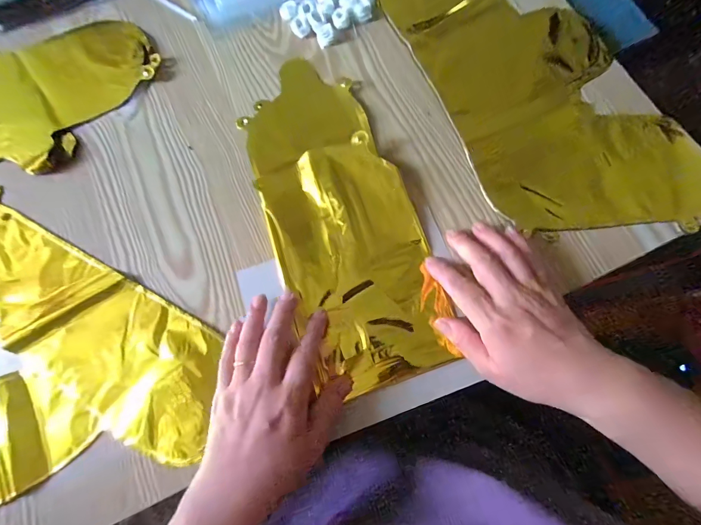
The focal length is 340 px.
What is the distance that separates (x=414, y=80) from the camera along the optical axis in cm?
36.4

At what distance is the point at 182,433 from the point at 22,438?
130 mm

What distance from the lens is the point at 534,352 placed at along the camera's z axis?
9.46 inches

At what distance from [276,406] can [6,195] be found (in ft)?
1.150

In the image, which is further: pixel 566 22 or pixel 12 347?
pixel 566 22

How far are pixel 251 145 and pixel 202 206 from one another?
3.14 inches

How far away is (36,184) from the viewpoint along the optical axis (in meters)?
0.336

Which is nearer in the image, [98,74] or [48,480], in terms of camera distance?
[48,480]

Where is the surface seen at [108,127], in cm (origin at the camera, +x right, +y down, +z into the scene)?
(-25.3, -14.1, 35.1)

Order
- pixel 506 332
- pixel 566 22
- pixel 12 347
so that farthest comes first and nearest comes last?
1. pixel 566 22
2. pixel 12 347
3. pixel 506 332

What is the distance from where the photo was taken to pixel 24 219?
12.94 inches

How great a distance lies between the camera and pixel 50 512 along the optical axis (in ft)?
0.870

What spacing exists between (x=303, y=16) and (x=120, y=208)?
284 mm

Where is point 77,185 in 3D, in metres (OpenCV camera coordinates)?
(-0.272, -0.077, 0.335)

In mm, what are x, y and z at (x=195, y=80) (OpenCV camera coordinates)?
(-168, -198, 366)

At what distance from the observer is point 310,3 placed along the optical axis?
38.1 cm

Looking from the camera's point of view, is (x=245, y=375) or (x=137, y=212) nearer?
(x=245, y=375)

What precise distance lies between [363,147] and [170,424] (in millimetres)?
295

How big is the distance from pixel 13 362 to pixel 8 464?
8.1cm

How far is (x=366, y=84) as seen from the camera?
362mm

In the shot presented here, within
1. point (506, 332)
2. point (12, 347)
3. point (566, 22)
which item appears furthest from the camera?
point (566, 22)

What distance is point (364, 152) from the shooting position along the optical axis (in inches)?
12.67

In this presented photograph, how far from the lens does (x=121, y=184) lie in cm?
33.6
